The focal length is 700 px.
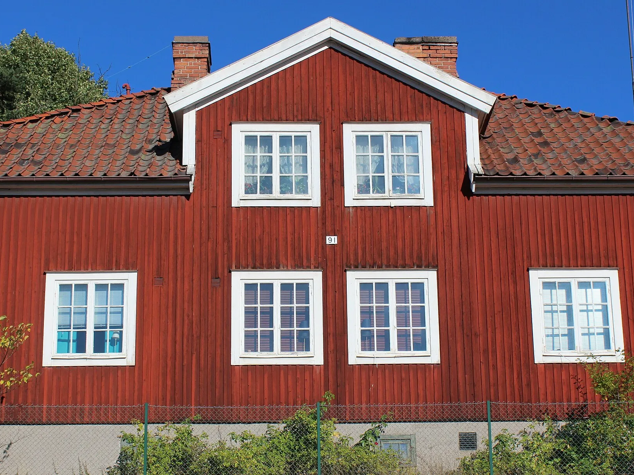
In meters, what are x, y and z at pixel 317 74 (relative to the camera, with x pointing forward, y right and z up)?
(13.13, 0.01, 3.08)

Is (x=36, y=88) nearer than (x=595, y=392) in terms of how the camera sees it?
No

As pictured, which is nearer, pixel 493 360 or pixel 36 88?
pixel 493 360

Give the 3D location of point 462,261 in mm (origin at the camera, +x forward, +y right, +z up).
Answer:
(12531, 2624, -427)

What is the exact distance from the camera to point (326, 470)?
1078 cm

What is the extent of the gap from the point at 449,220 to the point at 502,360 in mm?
2648

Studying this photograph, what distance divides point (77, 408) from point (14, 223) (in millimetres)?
3470

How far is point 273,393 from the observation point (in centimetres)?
1196

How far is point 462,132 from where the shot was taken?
42.5 ft

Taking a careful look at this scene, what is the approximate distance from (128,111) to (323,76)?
465cm

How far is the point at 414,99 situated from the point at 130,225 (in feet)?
18.8

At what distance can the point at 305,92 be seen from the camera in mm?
13024

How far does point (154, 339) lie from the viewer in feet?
39.8

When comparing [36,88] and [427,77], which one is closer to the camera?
[427,77]

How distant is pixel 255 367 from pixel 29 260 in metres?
4.41

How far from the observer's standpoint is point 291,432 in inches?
441

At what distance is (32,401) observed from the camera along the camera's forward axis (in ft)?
39.1

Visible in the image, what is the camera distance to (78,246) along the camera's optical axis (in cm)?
1234

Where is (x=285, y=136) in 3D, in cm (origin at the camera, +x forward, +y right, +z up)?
(1285, -59, 187)

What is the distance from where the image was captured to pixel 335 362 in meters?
12.1

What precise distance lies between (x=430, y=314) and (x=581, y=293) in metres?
2.78
